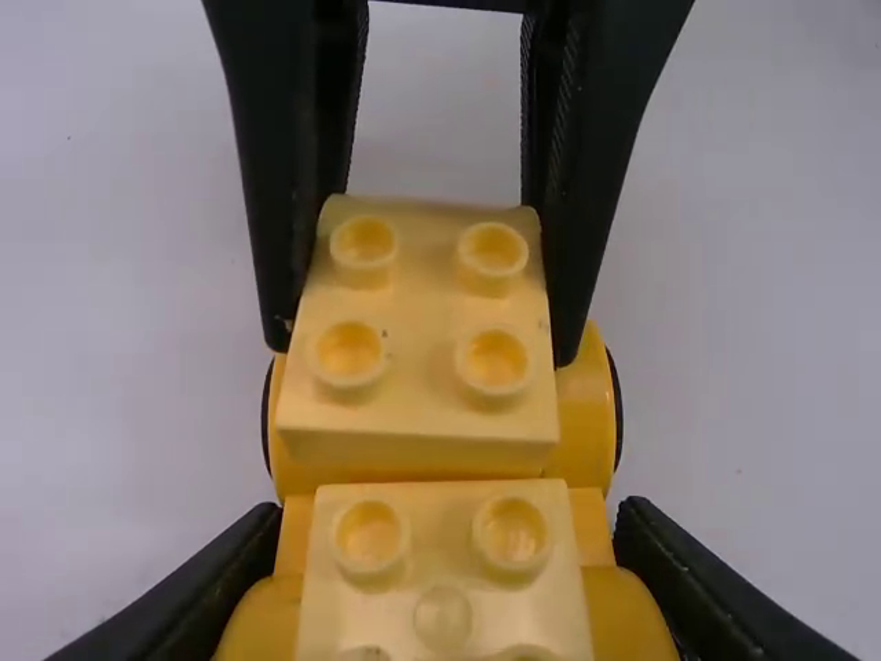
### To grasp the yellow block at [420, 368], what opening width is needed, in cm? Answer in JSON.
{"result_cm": 3.3}

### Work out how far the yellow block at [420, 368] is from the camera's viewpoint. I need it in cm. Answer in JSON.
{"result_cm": 6.7}

